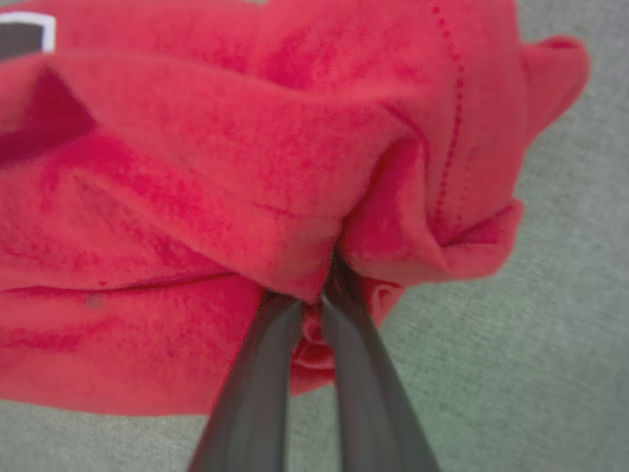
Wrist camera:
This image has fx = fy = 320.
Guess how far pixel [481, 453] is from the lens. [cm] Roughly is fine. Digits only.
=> 11
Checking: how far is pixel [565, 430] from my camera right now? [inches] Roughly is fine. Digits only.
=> 4
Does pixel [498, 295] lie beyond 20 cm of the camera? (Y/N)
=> N
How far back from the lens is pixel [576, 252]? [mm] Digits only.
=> 97
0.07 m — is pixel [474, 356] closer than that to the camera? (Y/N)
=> N
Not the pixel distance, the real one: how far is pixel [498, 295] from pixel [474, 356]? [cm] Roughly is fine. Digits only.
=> 2
